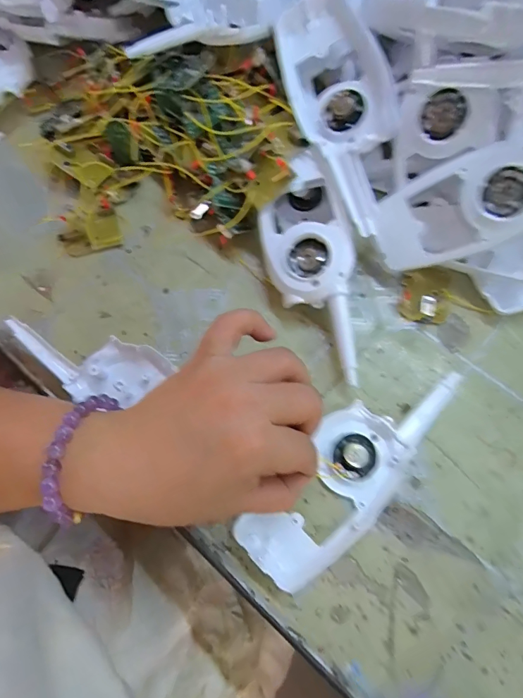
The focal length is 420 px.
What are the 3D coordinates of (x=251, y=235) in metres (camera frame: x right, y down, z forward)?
(-0.008, -0.086, 0.315)

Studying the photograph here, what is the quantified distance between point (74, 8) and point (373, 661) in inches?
20.73

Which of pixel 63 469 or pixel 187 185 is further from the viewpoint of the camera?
pixel 187 185

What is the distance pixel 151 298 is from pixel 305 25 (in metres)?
0.220

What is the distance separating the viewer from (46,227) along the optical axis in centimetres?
32.1

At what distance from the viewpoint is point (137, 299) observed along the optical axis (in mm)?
309

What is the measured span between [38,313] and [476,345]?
31.1 centimetres

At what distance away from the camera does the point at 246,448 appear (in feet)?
0.610

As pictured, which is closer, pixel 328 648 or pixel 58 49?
pixel 328 648

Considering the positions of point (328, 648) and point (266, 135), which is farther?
point (266, 135)

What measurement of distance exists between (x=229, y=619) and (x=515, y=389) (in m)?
0.275

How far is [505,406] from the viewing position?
27.3cm

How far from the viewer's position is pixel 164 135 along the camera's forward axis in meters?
0.318

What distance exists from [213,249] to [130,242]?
0.213ft

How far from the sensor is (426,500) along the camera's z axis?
25.4 centimetres

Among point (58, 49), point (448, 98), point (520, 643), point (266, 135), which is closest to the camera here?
point (520, 643)

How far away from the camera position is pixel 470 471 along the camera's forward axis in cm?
26.0

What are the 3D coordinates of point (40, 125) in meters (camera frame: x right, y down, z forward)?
(-0.196, -0.198, 0.370)

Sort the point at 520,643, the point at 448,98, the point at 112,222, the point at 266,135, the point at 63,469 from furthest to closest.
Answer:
the point at 112,222 → the point at 266,135 → the point at 448,98 → the point at 520,643 → the point at 63,469

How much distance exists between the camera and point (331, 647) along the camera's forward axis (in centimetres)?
23.3

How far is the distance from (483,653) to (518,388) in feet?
0.513

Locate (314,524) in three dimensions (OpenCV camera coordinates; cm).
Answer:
(3.2, 10.7, 25.4)

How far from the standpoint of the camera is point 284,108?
29.9 cm
